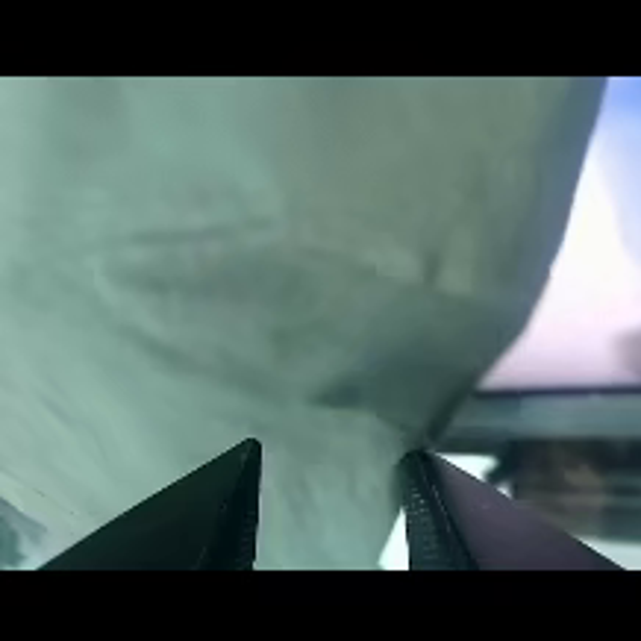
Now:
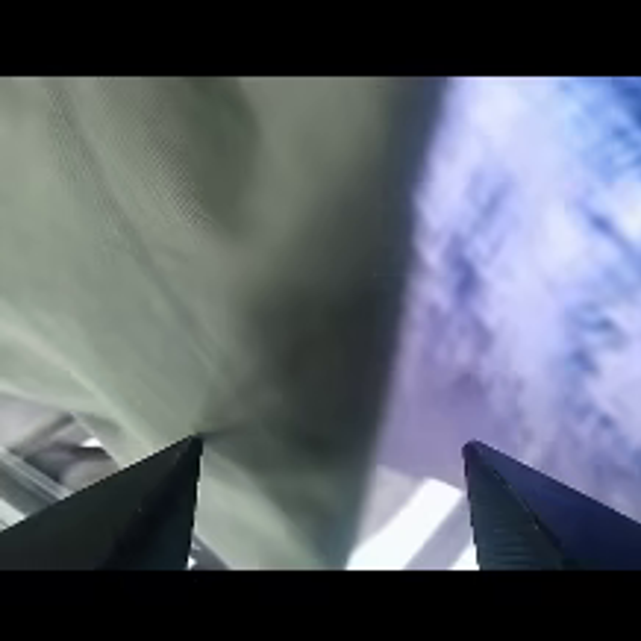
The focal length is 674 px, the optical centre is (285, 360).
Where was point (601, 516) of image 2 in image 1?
on the gripper
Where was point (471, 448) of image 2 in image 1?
on the gripper
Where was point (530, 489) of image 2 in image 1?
on the gripper
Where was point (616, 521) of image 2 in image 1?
on the gripper
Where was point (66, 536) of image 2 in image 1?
on the gripper
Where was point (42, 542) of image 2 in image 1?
on the gripper
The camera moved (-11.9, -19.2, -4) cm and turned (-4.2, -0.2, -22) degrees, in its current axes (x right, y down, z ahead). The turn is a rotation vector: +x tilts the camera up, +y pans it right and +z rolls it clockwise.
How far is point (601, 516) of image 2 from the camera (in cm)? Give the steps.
In image 1: it moves with the camera, so can't triangulate
Depth by eye ≈ 11.8 cm
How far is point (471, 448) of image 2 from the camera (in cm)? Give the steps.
In image 1: it moves with the camera, so can't triangulate
Depth by eye ≈ 16.1 cm
